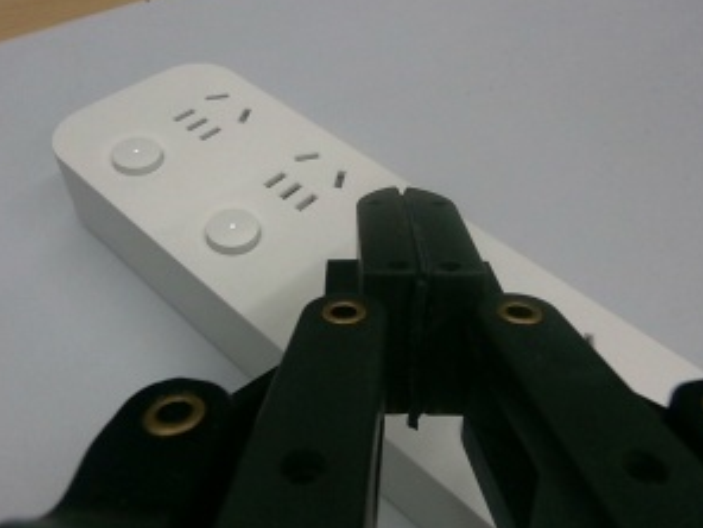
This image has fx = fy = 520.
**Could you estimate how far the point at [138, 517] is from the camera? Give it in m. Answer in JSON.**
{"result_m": 0.049}

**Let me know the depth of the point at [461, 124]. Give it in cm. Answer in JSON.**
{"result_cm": 23.5}

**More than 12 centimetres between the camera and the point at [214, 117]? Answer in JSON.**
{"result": true}

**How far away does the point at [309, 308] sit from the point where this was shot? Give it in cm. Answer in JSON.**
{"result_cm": 7.8}

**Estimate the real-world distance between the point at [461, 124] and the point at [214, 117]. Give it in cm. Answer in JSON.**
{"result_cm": 11.5}

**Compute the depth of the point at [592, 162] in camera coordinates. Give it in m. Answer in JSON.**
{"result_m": 0.226}

